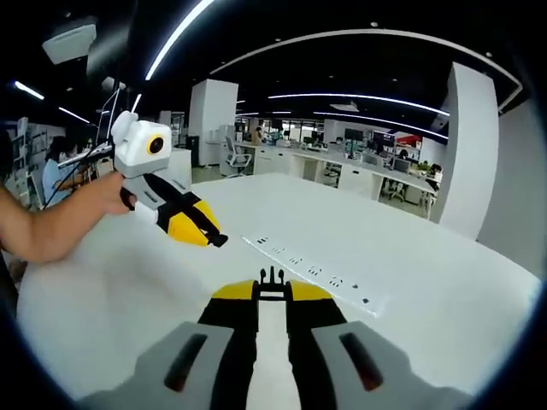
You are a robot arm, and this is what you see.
In camera coordinates, the surface at (140, 195) has a depth of 0.18 meters.
As the crow flies, the surface at (392, 127) to the surface at (142, 150) is 6.17 meters.
The scene depth at the surface at (249, 116) is 5.14 meters.
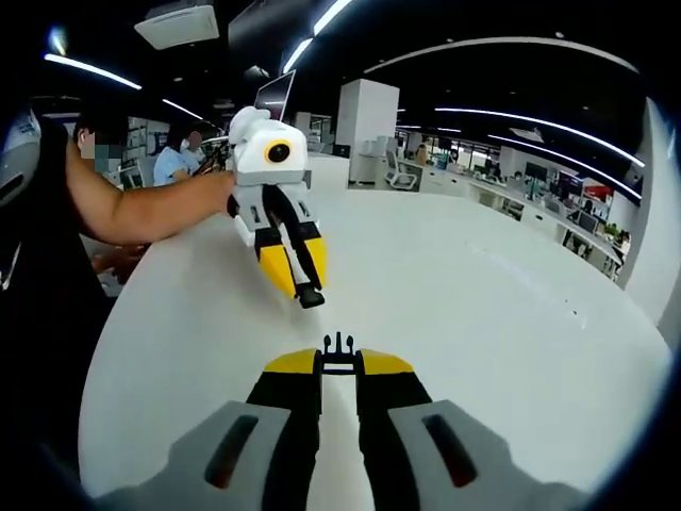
In camera coordinates, the surface at (389, 155) has a depth of 3.34 meters.
As the crow flies, the surface at (402, 404) to the surface at (186, 213) is 0.37 meters.
The scene depth at the surface at (435, 303) is 0.24 meters.
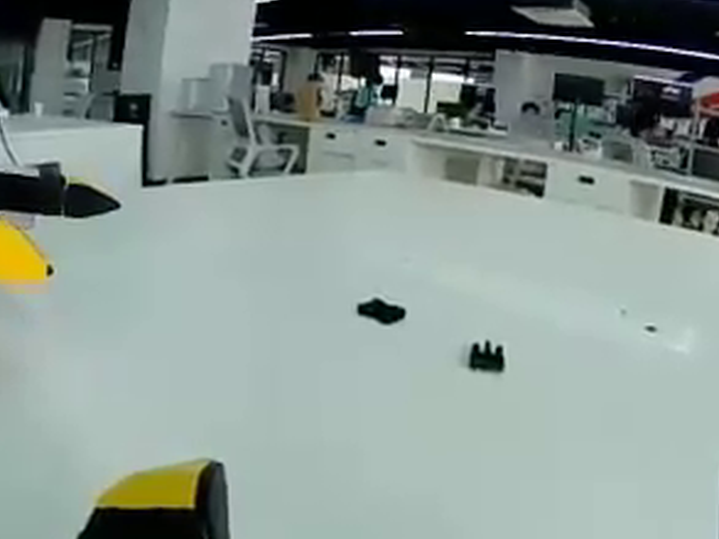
In camera coordinates, the surface at (649, 329) has a depth of 0.34 meters.
As the crow flies, the surface at (40, 349) to the surface at (195, 405) is 0.12 meters.
The scene depth at the surface at (195, 405) is 0.24 meters.
